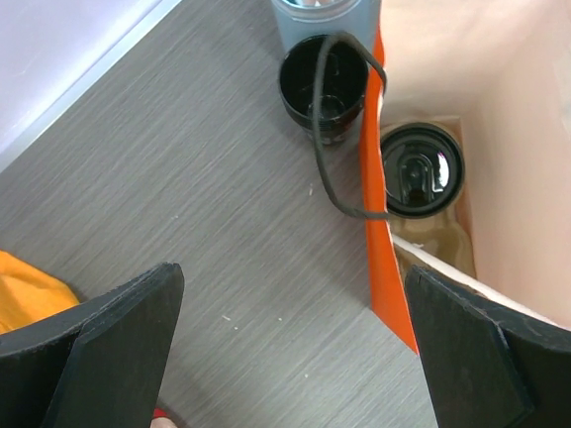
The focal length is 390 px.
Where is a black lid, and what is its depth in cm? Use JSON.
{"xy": [423, 160], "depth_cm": 35.0}
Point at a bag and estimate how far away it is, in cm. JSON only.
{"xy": [509, 60], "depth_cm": 29.5}
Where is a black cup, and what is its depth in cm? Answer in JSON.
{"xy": [345, 70], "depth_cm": 41.3}
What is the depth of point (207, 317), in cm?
48.5
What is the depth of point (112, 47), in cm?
55.5
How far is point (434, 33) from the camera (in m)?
0.258
